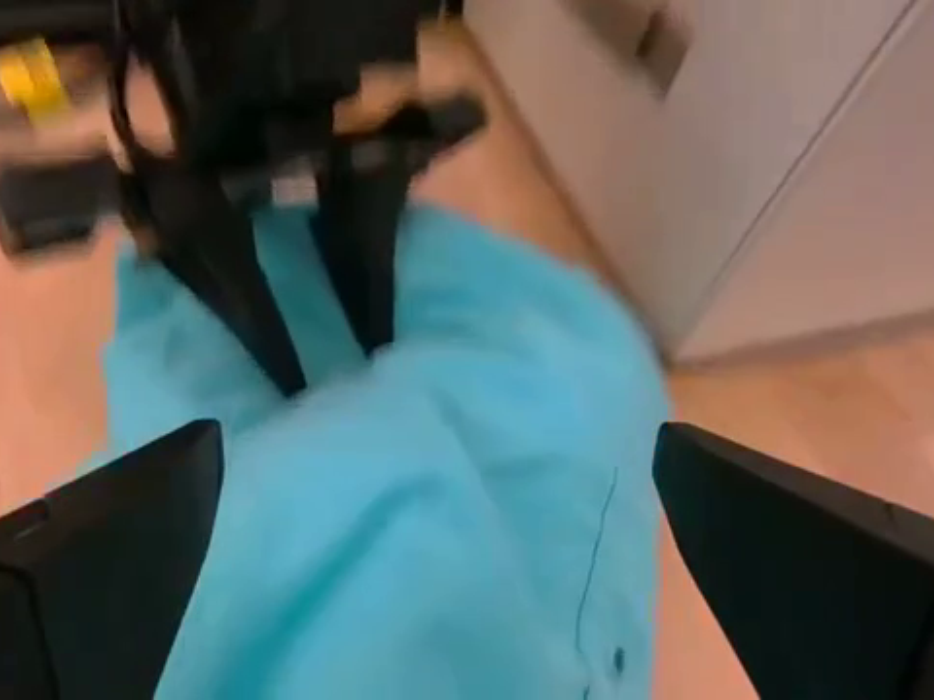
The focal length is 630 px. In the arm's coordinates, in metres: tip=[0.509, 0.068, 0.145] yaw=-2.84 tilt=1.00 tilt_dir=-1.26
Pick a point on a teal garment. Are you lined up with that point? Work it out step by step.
Teal garment: at (429, 572)
Going straight down, the gripper lands at: (425, 590)
Offset right in the picture ≈ 0.001 m
Offset up in the picture ≈ 0.005 m
Picture right, in the arm's axes = (cos(yaw), sin(yaw)) = (cos(-2.84), sin(-2.84)) = (-0.955, -0.297)
Picture up, in the arm's axes = (-sin(yaw), cos(yaw)) = (0.297, -0.955)
Move = offset right · picture right + offset up · picture up = 0.001 · (-0.955, -0.297) + 0.005 · (0.297, -0.955) = (0.001, -0.005) m
New position = tip + move = (0.509, 0.068) + (0.001, -0.005) = (0.510, 0.063) m
Length of the move = √(0.001² + (-0.005)²) = 0.005 m
Lined up (within 0.02 m)? 0.005 < 0.02, so yes
